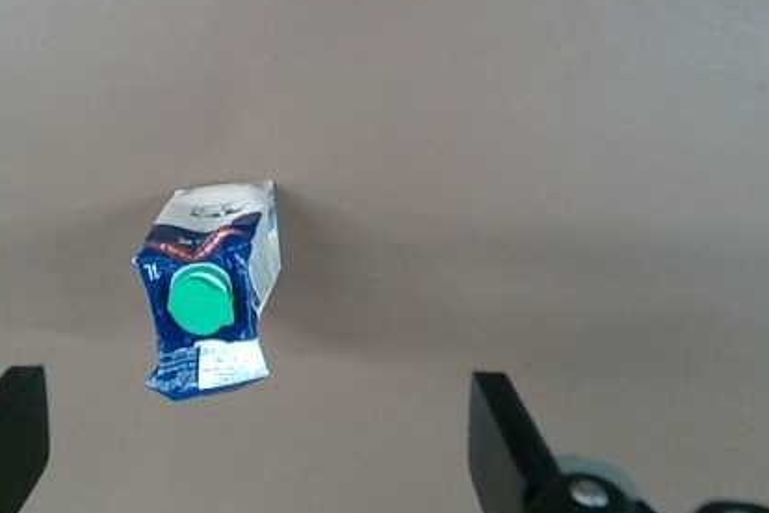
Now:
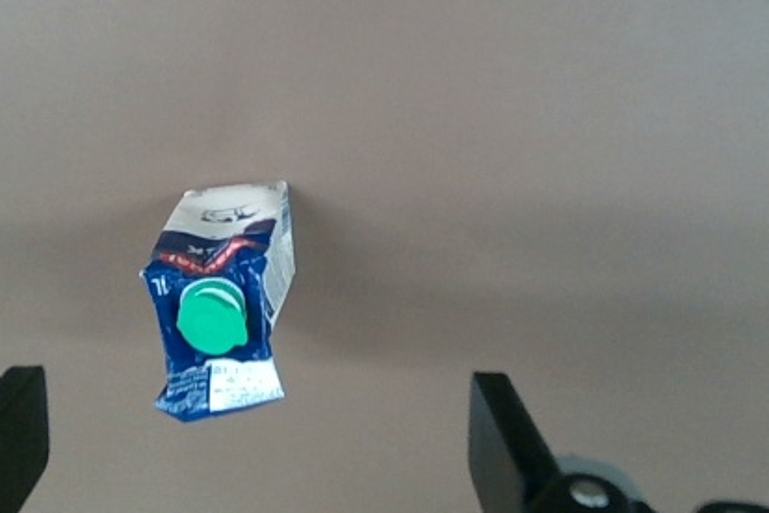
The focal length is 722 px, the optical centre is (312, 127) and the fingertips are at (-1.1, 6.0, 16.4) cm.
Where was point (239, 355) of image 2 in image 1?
[226, 335]
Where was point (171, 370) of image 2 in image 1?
[162, 350]
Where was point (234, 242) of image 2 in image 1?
[222, 231]
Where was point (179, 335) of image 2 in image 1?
[169, 317]
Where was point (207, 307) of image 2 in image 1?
[195, 290]
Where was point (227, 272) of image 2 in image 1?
[215, 258]
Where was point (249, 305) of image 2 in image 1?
[236, 289]
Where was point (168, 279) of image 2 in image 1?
[159, 265]
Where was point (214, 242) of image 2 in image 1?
[203, 234]
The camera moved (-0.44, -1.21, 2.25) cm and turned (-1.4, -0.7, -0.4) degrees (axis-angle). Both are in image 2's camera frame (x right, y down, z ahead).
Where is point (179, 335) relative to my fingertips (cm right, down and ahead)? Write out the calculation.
In image 1: (169, 317)
Lens distortion: small
Corrected for the turn = (169, 317) rotated by (1.4, 0.7, 0.4) degrees = (178, 297)
Shift in y = 297 - 335 = -38 px
Pixels from centre = 297 - 127 = 170 px
Depth = (focal length * move down - pixels from centre * move ahead) / shift = (722 * (-1.21) - 170 * 2.25) / (-38) = (-873.62 - 382.5) / (-38) = -1256.12 / (-38) = 33.1 cm
Right of the camera = (x - centre x) * depth / focal length = (179 - 312) * 33.1 / 722 = -6.1 cm
Down from the camera = (y - centre y) * depth / focal length = (335 - 127) * 33.1 / 722 = 9.5 cm
From the fingertips = (right, down, depth) - fingertips = (-6.1, 9.5, 33.1) - (-1.1, 6.0, 16.4) = (-5.0, 3.5, 16.7) cm
Would closing now pinch that exact spot? no
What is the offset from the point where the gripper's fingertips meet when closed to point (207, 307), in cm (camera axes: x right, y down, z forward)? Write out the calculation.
In image 1: (195, 290)
Lens distortion: small
Corrected for the turn = (195, 290) rotated by (1.4, 0.7, 0.4) degrees = (204, 270)
Shift in y = 270 - 307 = -37 px
Pixels from centre = 270 - 127 = 143 px
Depth = (focal length * move down - pixels from centre * move ahead) / shift = (722 * (-1.21) - 143 * 2.25) / (-37) = (-873.62 - 321.75) / (-37) = -1195.37 / (-37) = 32.3 cm
Right of the camera = (x - centre x) * depth / focal length = (207 - 312) * 32.3 / 722 = -4.7 cm
Down from the camera = (y - centre y) * depth / focal length = (307 - 127) * 32.3 / 722 = 8.1 cm
From the fingertips = (right, down, depth) - fingertips = (-4.7, 8.1, 32.3) - (-1.1, 6.0, 16.4) = (-3.6, 2.1, 15.9) cm
Would closing now pinch that exact spot? no
